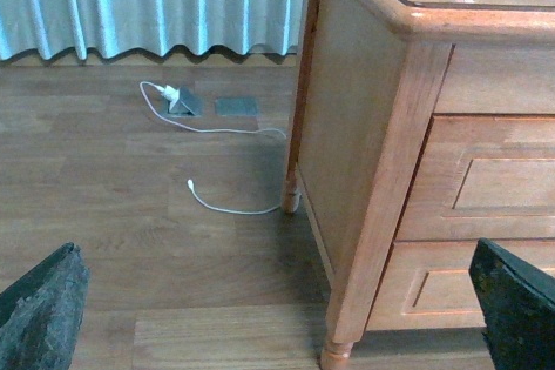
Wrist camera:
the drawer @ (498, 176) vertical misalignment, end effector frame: 161 millimeters down
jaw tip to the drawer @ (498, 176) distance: 429 millimeters
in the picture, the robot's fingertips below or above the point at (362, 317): above
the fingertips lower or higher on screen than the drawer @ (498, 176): lower
